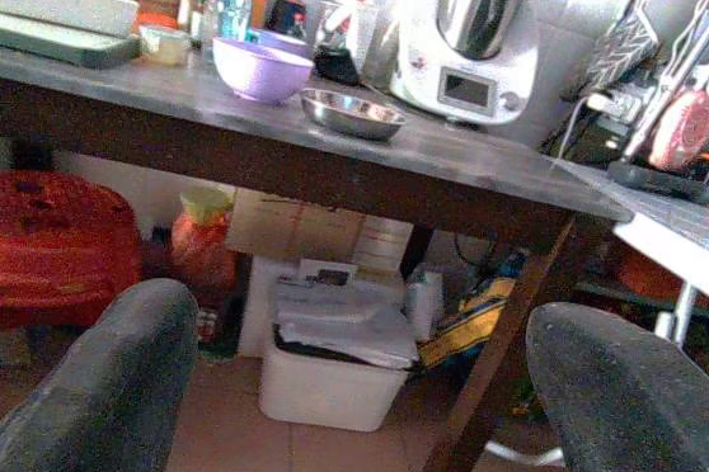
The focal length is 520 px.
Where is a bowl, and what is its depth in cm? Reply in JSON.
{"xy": [264, 74], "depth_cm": 66.9}
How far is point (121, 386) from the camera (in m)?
0.069
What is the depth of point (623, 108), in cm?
107.3
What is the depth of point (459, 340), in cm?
120.4
